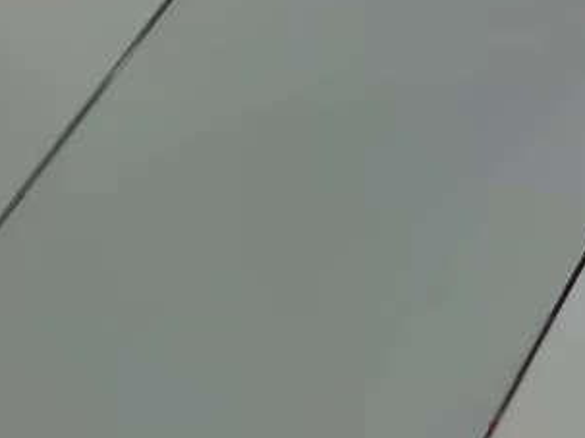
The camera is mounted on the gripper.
distance the surface at 472,384 to the surface at 255,143 (centimetres): 25
the surface at 580,43/the surface at 145,261 farther from lens: surface at 580,43
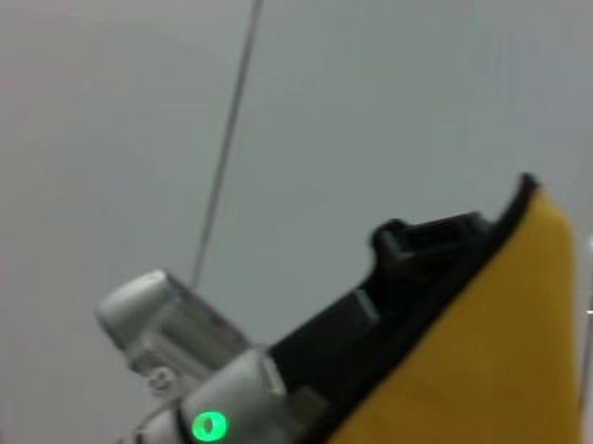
distance the surface at 58,402 to the surface at 394,187 (centimetres): 36
the surface at 36,245/the surface at 528,3 farther from lens: surface at 528,3
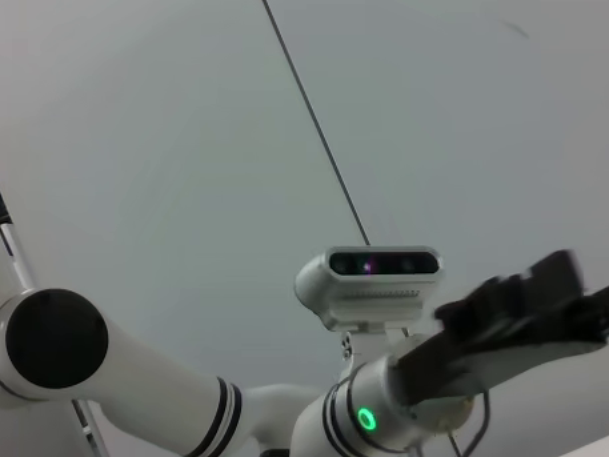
distance the surface at 480,43 to the surface at 229,392 (centimetres): 47
the surface at 532,61/the surface at 229,392 farther from lens: surface at 532,61
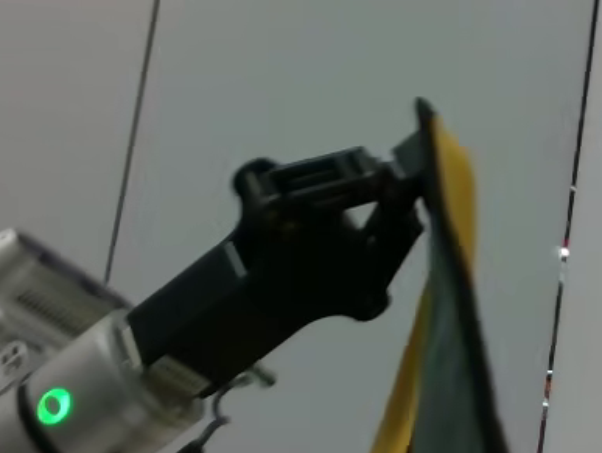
distance the surface at 165,198 to the surface at 33,333 (centimetres): 41
